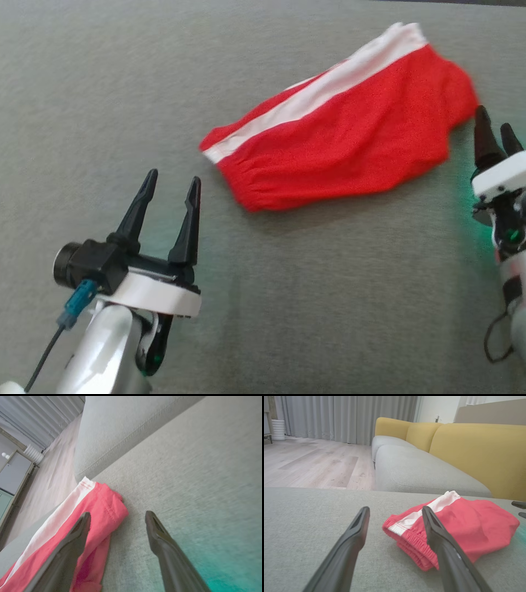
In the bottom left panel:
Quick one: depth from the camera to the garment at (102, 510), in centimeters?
About 14.7 cm.
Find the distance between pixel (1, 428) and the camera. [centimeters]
About 228.5 cm.
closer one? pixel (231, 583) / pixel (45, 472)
Pixel (231, 583).
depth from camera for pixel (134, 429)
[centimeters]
About 37.1 cm.
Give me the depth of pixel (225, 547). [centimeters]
About 9.0 cm.
